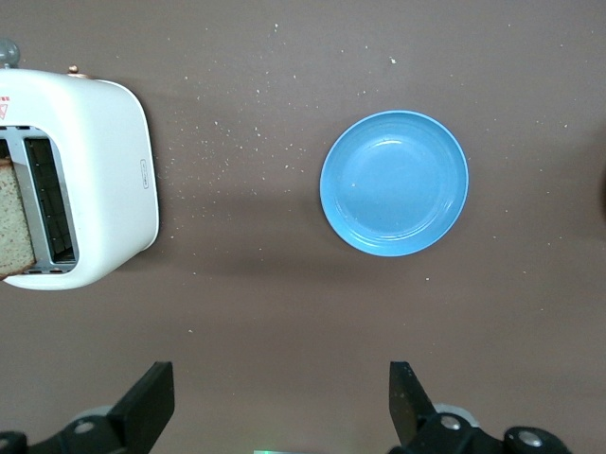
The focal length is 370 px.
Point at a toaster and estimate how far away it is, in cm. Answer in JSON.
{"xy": [74, 136], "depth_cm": 34.5}
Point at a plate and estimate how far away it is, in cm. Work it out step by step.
Location: (394, 180)
Opposite edges: (320, 183), (468, 183)
Apparent size = 468 - 320 = 148 px
Real size ~ 19.9 cm
Distance from the camera = focal length * real size / apparent size = 370 * 19.9 / 148 = 49.7 cm
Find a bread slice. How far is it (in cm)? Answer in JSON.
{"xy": [17, 259], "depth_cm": 36.0}
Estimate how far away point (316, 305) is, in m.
0.571
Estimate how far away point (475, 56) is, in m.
0.468
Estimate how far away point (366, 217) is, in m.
0.522
